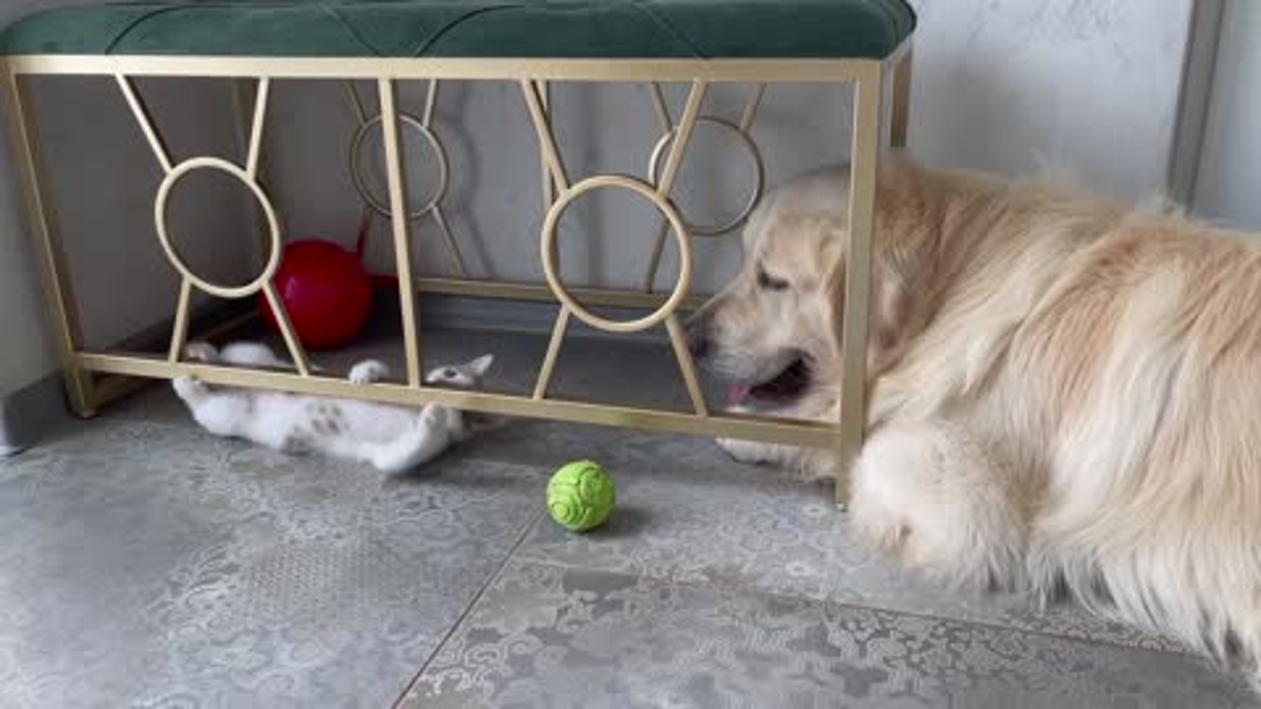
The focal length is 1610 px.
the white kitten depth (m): 1.79
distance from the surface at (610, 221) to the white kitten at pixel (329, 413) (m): 0.52
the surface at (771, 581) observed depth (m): 1.53
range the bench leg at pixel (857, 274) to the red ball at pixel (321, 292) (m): 0.80
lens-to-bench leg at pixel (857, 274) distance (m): 1.54
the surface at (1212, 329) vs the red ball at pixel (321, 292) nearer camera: surface at (1212, 329)
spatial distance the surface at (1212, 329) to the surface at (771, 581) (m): 0.47
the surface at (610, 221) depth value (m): 2.13
